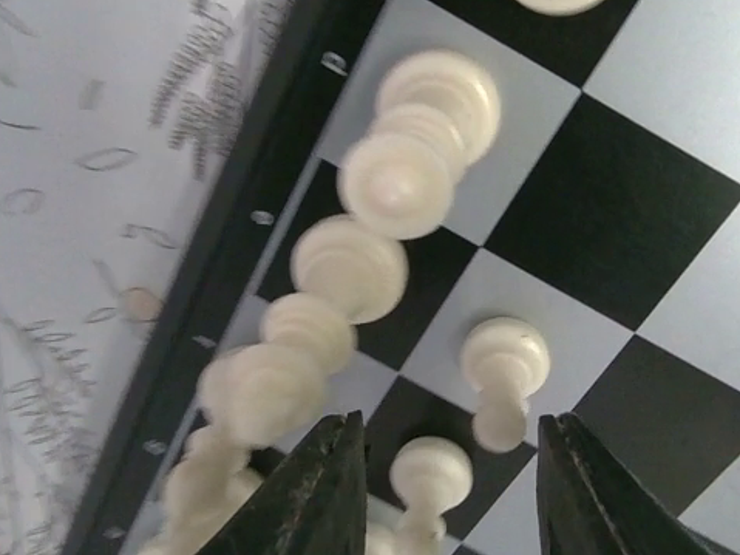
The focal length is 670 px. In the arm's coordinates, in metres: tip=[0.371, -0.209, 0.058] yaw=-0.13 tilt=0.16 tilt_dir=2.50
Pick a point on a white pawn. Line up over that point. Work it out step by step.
White pawn: pixel (504, 351)
Spot straight below the gripper: (471, 341)
Gap right in the image ≈ 0.005 m
Gap up in the image ≈ -0.001 m
Image right, in the arm's axes = (cos(yaw), sin(yaw)) = (cos(-0.13), sin(-0.13)) = (0.992, -0.130)
Image up, in the arm's axes = (-sin(yaw), cos(yaw)) = (0.130, 0.992)
Move = gap right × image right + gap up × image up = 0.005 × (0.992, -0.130) + (-0.001) × (0.130, 0.992) = (0.005, -0.002) m
Goal = tip + move = (0.371, -0.209) + (0.005, -0.002) = (0.376, -0.211) m
Length of the move = √(0.005² + (-0.002)²) = 0.005 m
Lined up already (within 0.02 m)? 0.005 < 0.02, so yes
